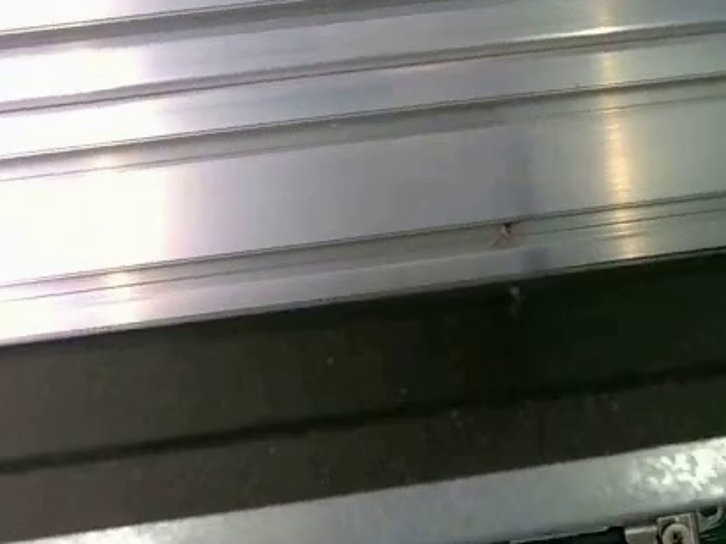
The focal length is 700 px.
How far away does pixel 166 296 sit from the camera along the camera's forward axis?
9.12 inches

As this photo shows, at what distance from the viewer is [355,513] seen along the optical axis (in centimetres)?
5.1

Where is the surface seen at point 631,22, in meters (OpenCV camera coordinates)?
(0.089, -0.083, 0.219)

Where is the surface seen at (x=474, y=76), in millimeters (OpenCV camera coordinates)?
(36, -63, 221)

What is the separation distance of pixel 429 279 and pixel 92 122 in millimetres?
119

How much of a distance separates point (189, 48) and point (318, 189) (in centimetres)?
6.1

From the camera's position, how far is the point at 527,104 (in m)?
0.22

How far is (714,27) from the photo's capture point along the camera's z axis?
0.718 ft

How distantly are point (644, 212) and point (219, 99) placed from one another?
143 mm

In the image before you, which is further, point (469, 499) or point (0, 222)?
point (0, 222)

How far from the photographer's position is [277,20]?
224mm

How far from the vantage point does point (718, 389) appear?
50 millimetres

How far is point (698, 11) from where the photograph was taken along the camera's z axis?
0.717ft

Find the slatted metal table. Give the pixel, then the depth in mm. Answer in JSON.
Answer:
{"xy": [386, 71], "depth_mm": 222}

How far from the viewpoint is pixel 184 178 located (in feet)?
0.74

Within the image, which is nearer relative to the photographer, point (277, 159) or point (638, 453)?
point (638, 453)

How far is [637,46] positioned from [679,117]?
0.03 metres
